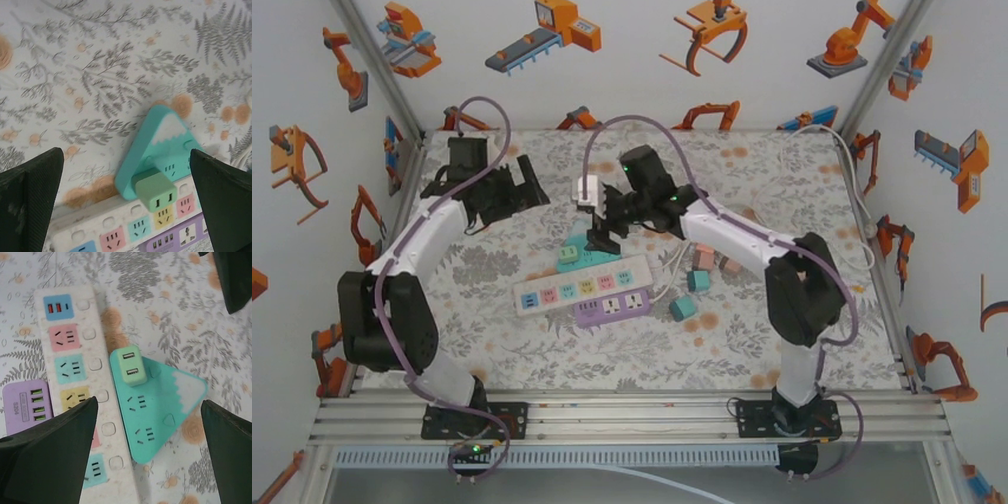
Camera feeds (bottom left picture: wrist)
Horizontally, the green plug at (130, 365) is offset from the gripper to the left.
The axial distance from the jaws to the green plug at (130, 365) is 2.8 inches.
The remaining forward travel before the fingers are even with the teal triangular socket at (163, 409) is 2.3 inches.
The sideways correction needed to align the end effector with the teal triangular socket at (163, 409) is 0.7 inches right.
Distance from the fingertips to the white power strip at (69, 357): 6.2 inches.
